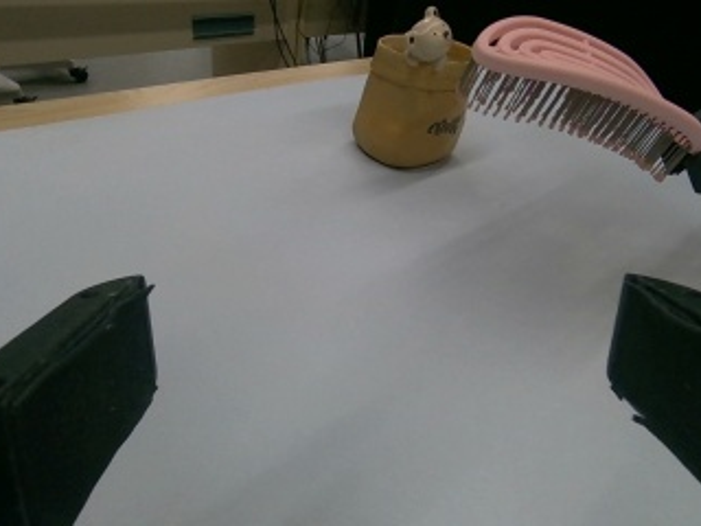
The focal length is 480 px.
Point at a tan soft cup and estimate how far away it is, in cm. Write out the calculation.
Location: (410, 117)
Edges: (403, 168), (415, 65)
Apparent size = √((415 − 403)² + (168 − 65)²) = 104 px
Real size ≈ 7.0 cm
Distance = focal length × real size / apparent size = 480 × 7.0 / 104 = 32.3 cm
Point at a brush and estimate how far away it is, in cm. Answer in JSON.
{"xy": [548, 77], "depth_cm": 20.1}
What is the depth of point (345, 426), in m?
0.185
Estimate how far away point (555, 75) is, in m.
0.200
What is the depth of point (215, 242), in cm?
26.3
